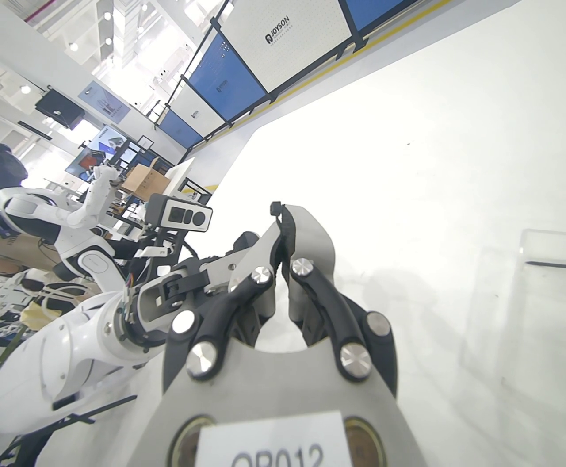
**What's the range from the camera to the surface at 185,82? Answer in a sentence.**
Looking through the camera, the surface at 185,82 is about 333.7 centimetres away.

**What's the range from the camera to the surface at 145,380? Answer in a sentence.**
Looking through the camera, the surface at 145,380 is about 160.2 centimetres away.

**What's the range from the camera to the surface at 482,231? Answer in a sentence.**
Looking through the camera, the surface at 482,231 is about 16.4 centimetres away.

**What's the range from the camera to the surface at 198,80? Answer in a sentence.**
Looking through the camera, the surface at 198,80 is about 317.1 centimetres away.

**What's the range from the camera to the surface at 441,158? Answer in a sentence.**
Looking through the camera, the surface at 441,158 is about 21.9 centimetres away.

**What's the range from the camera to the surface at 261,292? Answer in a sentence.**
Looking through the camera, the surface at 261,292 is about 8.1 centimetres away.

